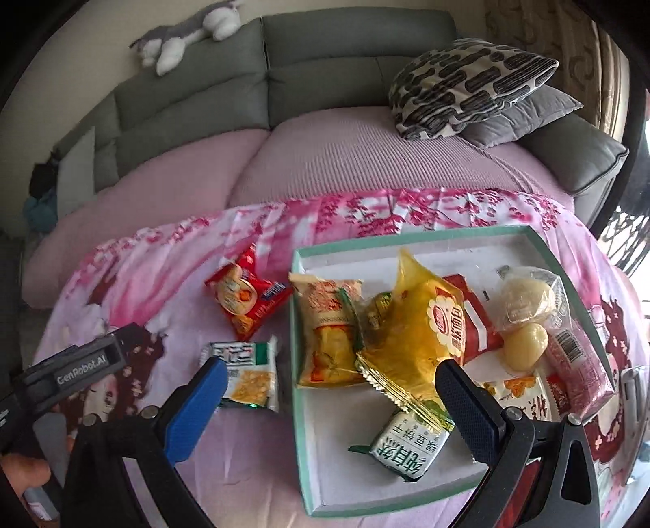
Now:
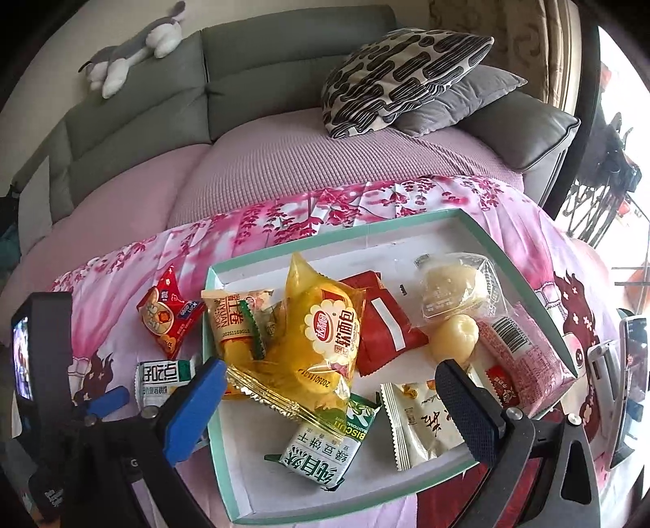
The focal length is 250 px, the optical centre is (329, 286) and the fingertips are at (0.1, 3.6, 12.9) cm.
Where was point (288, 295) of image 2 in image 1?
[404, 287]
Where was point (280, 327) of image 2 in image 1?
[391, 318]
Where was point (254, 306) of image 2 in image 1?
[351, 295]
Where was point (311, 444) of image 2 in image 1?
[405, 435]
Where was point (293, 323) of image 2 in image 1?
[411, 315]
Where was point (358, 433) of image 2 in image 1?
[448, 425]
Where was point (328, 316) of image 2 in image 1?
[443, 311]
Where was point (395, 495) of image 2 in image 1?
[462, 488]
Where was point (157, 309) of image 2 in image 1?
[239, 286]
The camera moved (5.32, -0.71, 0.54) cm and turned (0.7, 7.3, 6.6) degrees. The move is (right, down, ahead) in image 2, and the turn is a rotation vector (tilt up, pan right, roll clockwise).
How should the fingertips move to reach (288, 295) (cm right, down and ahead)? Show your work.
Same point in image 1: (404, 287)
Lens distortion: small
With the camera's turn undone = (404, 287) rotated by (-0.7, -7.3, -6.6) degrees = (370, 283)
Shift in x = 370 - 288 = 82 px
Pixels from centre = 370 - 329 = 41 px
Depth = (focal length * move right - pixels from centre * move ahead) / shift = (250 * 5.32 - 41 * 0.54) / 82 = (1330 - 22.14) / 82 = 1307.86 / 82 = 15.9 cm
Right of the camera = (x - centre x) * depth / focal length = (288 - 329) * 15.9 / 250 = -2.6 cm
Down from the camera = (y - centre y) * depth / focal length = (295 - 286) * 15.9 / 250 = 0.6 cm
From the fingertips = (right, down, depth) - fingertips = (-2.6, 0.6, 15.9) - (0.1, 3.6, 12.9) = (-2.7, -3.0, 3.0) cm
Between the fingers? no
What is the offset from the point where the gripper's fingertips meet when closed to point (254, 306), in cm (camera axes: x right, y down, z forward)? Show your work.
Same point in image 1: (351, 295)
Lens distortion: small
With the camera's turn undone = (351, 295) rotated by (-0.7, -7.3, -6.6) degrees = (320, 297)
Shift in x = 320 - 254 = 66 px
Pixels from centre = 320 - 329 = -9 px
Depth = (focal length * move right - pixels from centre * move ahead) / shift = (250 * 5.32 - (-9) * 0.54) / 66 = (1330 - (-4.86)) / 66 = 1334.86 / 66 = 20.2 cm
Right of the camera ≈ -6.3 cm
Down from the camera ≈ 1.7 cm
From the fingertips = (right, down, depth) - fingertips = (-6.3, 1.7, 20.2) - (0.1, 3.6, 12.9) = (-6.4, -1.9, 7.3) cm
Between the fingers? no
